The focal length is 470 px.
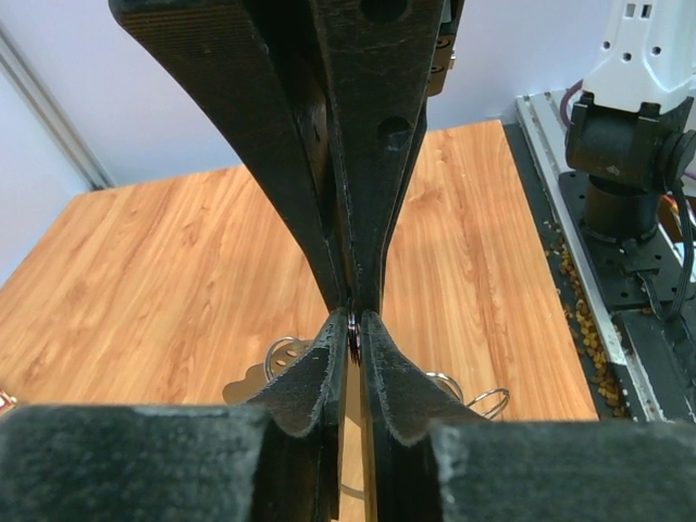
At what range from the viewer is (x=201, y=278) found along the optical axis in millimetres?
566

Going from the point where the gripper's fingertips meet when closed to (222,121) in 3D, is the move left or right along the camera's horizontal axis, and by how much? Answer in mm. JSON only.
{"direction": "left", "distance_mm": 29}

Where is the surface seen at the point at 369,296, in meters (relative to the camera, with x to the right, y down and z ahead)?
(0.007, 0.011, 0.144)

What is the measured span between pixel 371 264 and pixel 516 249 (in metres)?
0.381

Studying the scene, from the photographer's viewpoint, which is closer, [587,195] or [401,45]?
[401,45]

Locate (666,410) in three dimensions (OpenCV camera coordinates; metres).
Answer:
(0.230, 0.108, 0.329)

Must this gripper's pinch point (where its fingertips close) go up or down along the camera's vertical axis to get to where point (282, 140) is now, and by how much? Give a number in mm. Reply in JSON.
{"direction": "up", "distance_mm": 45}

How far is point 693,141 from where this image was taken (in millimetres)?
355

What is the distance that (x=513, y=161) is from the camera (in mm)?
615

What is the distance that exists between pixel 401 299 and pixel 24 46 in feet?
2.242

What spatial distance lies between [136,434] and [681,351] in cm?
42.8

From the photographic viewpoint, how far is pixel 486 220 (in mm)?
519

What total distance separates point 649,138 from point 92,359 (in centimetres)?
56.4

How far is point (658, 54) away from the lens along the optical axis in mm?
320

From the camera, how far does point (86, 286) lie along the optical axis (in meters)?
0.611

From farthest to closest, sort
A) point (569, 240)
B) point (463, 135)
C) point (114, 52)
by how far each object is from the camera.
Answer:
point (114, 52) > point (463, 135) > point (569, 240)

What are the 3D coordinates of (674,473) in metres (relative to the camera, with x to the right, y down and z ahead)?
(0.022, 0.015, 0.031)

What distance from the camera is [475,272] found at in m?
0.467

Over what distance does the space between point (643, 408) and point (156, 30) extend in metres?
0.385

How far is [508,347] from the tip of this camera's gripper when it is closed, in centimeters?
28.8

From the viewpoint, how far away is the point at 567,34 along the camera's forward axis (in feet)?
2.074

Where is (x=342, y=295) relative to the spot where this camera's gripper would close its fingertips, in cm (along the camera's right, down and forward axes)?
(-0.4, -0.8, -0.5)

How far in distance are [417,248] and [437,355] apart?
5.52 inches

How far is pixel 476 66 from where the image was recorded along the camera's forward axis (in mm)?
672

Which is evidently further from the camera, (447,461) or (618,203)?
(618,203)

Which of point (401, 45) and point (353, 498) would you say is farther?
point (353, 498)

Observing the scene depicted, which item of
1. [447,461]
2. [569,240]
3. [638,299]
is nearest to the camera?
[447,461]
